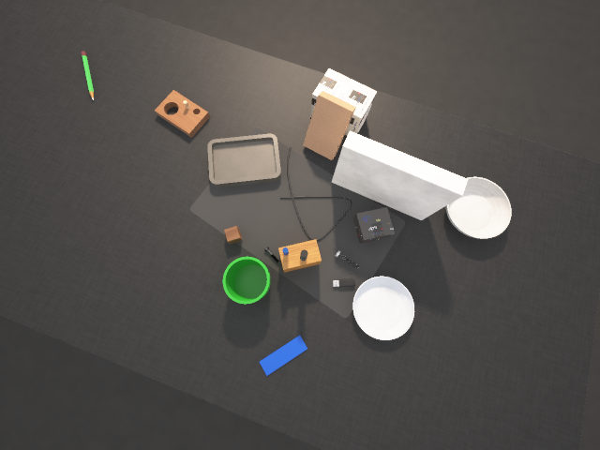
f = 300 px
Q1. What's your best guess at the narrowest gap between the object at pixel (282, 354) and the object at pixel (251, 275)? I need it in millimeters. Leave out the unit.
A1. 98

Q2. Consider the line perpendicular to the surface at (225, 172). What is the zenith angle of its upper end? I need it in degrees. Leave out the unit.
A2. 0

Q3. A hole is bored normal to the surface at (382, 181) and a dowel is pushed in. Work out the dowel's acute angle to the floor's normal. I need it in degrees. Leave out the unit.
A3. 90

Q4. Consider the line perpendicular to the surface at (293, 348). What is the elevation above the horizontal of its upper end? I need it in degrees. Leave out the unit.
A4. 90

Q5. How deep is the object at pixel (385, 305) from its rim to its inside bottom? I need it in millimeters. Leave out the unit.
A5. 16

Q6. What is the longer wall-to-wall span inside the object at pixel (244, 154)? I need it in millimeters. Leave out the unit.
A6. 133

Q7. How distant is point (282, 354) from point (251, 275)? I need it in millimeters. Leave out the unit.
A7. 161

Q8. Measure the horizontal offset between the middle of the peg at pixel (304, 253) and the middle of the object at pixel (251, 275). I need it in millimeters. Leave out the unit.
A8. 110

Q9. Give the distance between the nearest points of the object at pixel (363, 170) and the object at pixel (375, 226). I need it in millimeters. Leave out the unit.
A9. 17

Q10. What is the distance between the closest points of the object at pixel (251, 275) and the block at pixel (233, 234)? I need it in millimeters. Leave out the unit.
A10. 46

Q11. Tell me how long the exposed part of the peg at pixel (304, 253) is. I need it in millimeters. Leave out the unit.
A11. 58

